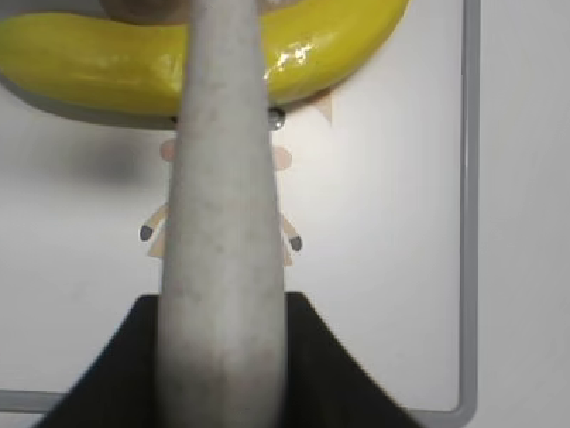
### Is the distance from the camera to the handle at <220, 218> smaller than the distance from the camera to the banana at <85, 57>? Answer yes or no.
yes

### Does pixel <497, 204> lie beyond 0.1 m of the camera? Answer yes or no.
yes

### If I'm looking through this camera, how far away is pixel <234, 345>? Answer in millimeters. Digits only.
93

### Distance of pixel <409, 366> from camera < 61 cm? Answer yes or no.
yes

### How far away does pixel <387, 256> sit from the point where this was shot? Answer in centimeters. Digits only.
30.3

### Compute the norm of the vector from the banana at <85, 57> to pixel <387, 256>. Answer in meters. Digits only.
0.150

